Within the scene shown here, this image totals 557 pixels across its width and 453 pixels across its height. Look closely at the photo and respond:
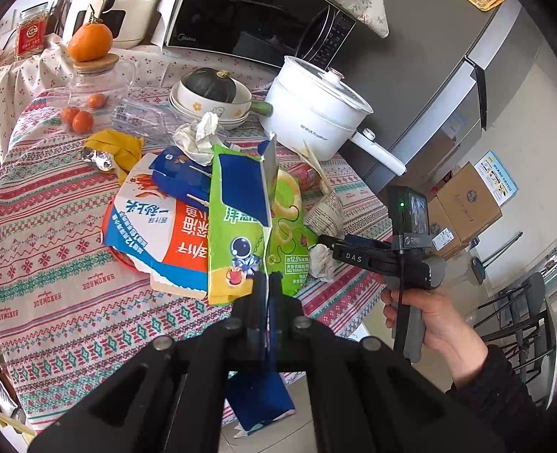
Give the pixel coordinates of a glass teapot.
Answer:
(94, 84)

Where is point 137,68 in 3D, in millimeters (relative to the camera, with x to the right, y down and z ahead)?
(-313, -356, 332)

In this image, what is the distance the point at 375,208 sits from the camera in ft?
1.718

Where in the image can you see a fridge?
(458,66)

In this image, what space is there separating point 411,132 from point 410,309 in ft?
1.828

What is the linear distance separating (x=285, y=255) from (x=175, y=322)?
151mm

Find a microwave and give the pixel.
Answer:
[247,26]

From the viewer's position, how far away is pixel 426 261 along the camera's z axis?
0.642ft

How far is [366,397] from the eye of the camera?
0.051m

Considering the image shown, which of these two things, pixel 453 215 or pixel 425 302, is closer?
pixel 425 302

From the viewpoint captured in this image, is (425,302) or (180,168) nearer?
(425,302)

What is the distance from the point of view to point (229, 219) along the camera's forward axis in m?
0.232

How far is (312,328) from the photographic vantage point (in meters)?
0.080

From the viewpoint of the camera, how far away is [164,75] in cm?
38.5

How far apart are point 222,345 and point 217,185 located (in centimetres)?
19.3

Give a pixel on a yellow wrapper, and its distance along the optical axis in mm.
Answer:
[112,146], 228 mm

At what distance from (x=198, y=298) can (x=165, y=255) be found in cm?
5.9

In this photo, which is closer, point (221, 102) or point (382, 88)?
point (221, 102)

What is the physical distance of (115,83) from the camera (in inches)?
11.88

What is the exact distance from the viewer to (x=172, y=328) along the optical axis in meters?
0.191

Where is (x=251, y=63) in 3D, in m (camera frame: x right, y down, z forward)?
(-0.067, -0.434, 0.476)
